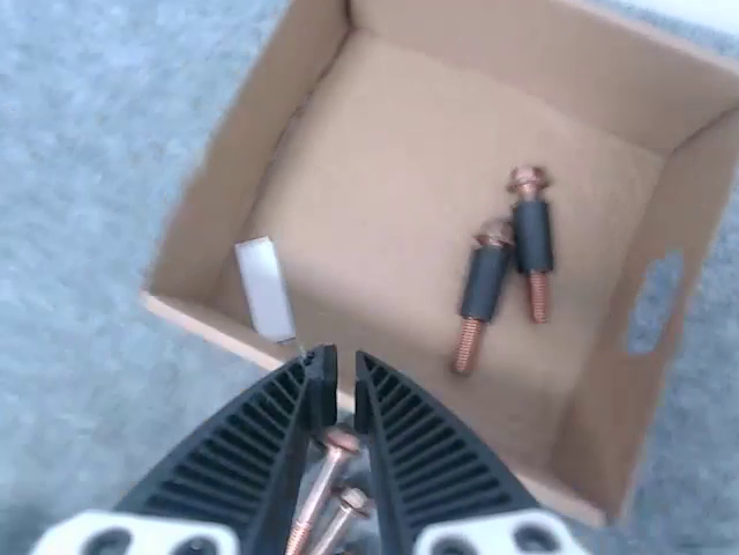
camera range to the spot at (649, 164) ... 27.0 cm
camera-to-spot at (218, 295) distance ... 25.7 cm
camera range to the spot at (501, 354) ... 25.4 cm
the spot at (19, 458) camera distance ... 25.0 cm
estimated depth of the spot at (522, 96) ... 27.5 cm
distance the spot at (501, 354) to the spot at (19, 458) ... 23.8 cm
